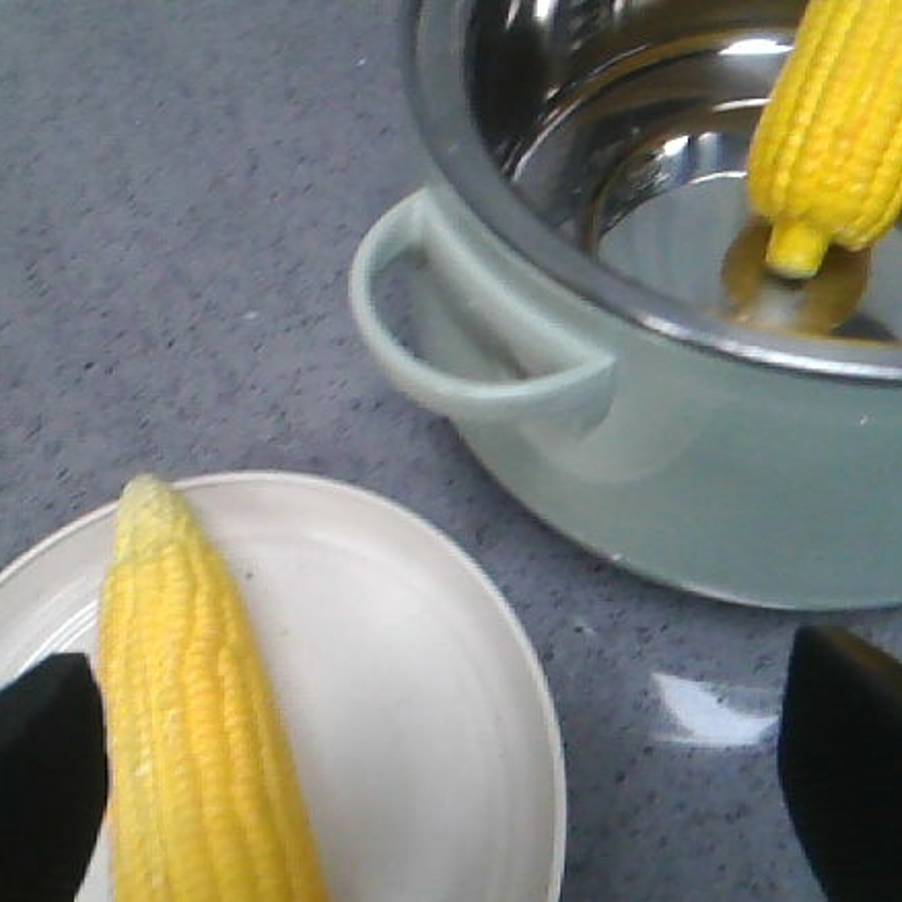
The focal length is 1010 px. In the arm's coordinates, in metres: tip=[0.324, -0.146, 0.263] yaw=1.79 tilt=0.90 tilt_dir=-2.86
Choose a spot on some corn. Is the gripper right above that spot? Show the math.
Corn: pixel (874, 71)
Where the gripper would land: (473, 892)
Offset right in the picture ≈ 0.119 m
Offset up in the picture ≈ 0.207 m
Picture right, in the arm's axes = (cos(yaw), sin(yaw)) = (cos(1.79), sin(1.79)) = (-0.217, 0.976)
Picture up, in the arm's axes = (-sin(yaw), cos(yaw)) = (-0.976, -0.217)
Move = offset right · picture right + offset up · picture up = 0.119 · (-0.217, 0.976) + 0.207 · (-0.976, -0.217) = (-0.228, 0.071) m
Target = tip + move = (0.324, -0.146) + (-0.228, 0.071) = (0.096, -0.075) m
Distance to move = √((-0.228)² + 0.071²) = 0.239 m
Lined up (within 0.02 m)? 0.239 ≥ 0.02, so no
